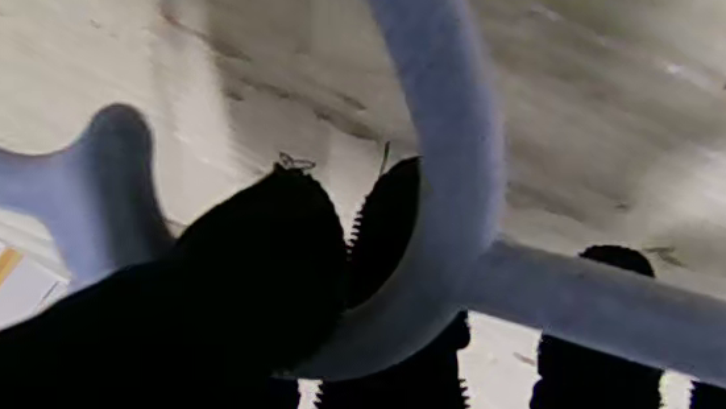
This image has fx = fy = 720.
Camera-to-point (343, 182) range? No need to be exact. Spell it out.
=> One hundred seventy-three millimetres
depth of point (517, 178)
No need to be exact. Spell it out.
=> One hundred forty-five millimetres
Depth of point (1, 16) from the viewer? No need to be exact. Spell it out.
=> One hundred eighty-six millimetres
How far away from the viewer does point (514, 173) sit? No need to be exact. Spell it out.
=> One hundred forty-five millimetres
How far away does point (662, 58) sit from the point where this was shot? No need to be exact. Spell it out.
=> One hundred twelve millimetres
What is the distance between the camera and point (489, 16)? No need to be exact. Spell it out.
=> One hundred twenty millimetres
Estimate depth: point (652, 140). No need to be exact. Spell it out.
=> One hundred twenty-five millimetres
